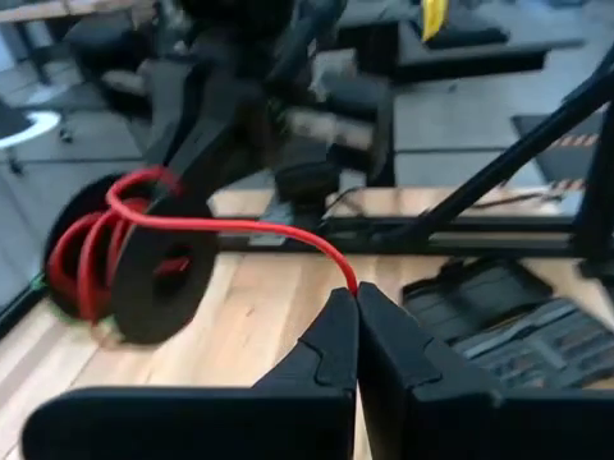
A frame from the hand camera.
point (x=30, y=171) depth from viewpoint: 10 ft
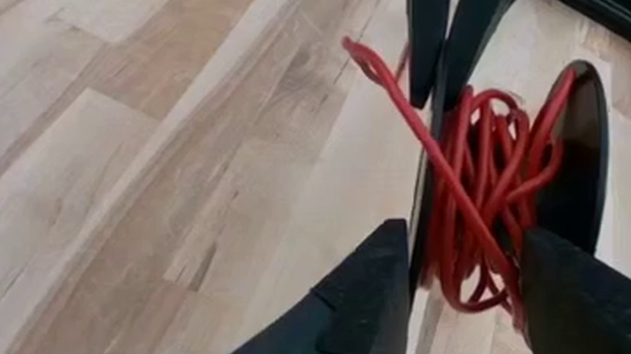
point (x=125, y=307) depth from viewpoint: 1 ft
